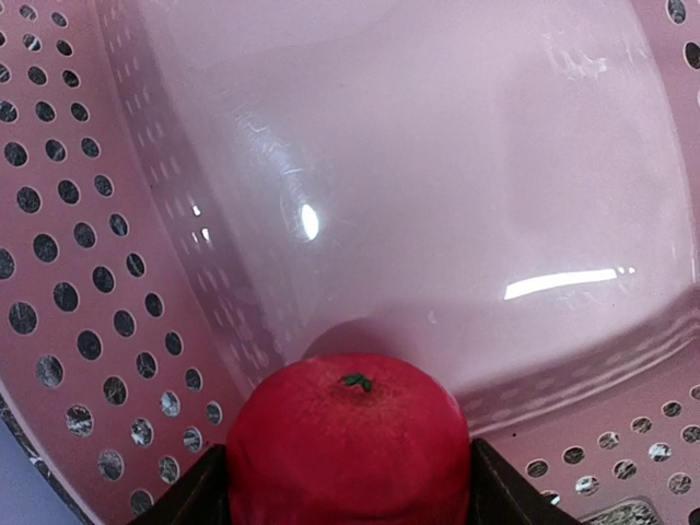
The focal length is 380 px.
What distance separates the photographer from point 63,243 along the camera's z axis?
8.6 centimetres

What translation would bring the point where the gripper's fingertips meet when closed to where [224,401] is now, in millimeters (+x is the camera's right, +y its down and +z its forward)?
(-45, -4, 33)

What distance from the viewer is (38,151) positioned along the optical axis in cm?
8.3

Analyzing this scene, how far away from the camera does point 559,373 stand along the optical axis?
118mm

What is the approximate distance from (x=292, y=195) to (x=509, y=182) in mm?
69

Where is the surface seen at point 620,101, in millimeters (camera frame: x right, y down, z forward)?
(93, -54, 92)

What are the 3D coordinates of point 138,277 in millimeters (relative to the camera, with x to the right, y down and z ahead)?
(-65, 4, 109)

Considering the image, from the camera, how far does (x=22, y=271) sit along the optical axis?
0.235ft

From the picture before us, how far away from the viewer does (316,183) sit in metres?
0.12

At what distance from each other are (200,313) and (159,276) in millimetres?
21

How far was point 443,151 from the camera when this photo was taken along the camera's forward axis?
0.354 feet

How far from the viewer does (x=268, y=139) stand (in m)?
0.12

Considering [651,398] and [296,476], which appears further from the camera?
[651,398]

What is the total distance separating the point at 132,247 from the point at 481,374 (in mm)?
127

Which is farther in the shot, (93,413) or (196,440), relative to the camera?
(196,440)

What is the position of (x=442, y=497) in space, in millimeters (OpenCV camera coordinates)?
(23, 52, 71)

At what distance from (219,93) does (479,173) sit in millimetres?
89

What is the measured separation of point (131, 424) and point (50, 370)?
0.093 feet

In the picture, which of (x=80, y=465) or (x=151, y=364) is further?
(x=151, y=364)

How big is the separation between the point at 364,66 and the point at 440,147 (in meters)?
0.03

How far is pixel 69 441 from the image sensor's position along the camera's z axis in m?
0.07

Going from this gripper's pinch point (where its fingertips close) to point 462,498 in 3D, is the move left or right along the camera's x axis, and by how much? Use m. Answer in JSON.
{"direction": "right", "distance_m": 0.027}

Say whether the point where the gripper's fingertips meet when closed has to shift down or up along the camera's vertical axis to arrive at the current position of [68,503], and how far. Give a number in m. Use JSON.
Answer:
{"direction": "down", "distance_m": 0.169}

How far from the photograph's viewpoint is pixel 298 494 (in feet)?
0.22

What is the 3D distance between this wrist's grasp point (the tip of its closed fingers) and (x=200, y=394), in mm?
57
